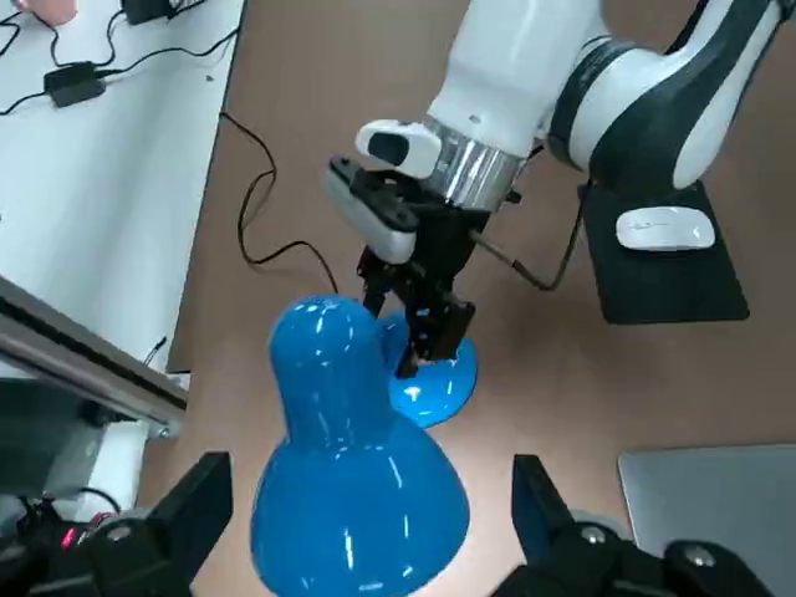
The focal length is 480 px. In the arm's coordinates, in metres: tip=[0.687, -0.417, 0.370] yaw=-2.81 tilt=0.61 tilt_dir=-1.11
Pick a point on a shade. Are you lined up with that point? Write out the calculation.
Shade: pixel (362, 499)
Going straight down, the gripper lands at: (398, 488)
Error right in the image ≈ -0.016 m
Error up in the image ≈ -0.005 m
Image right, in the arm's axes = (cos(yaw), sin(yaw)) = (cos(-2.81), sin(-2.81)) = (-0.946, -0.326)
Image up, in the arm's axes = (-sin(yaw), cos(yaw)) = (0.326, -0.946)
Move = error right * image right + error up * image up = -0.016 * (-0.946, -0.326) + (-0.005) * (0.326, -0.946) = (0.014, 0.010) m
New position = tip + move = (0.687, -0.417) + (0.014, 0.010) = (0.701, -0.407) m
Length of the move = sqrt(0.014^2 + 0.010^2) = 0.017 m
Lined up (within 0.02 m)? 0.017 < 0.02, so yes
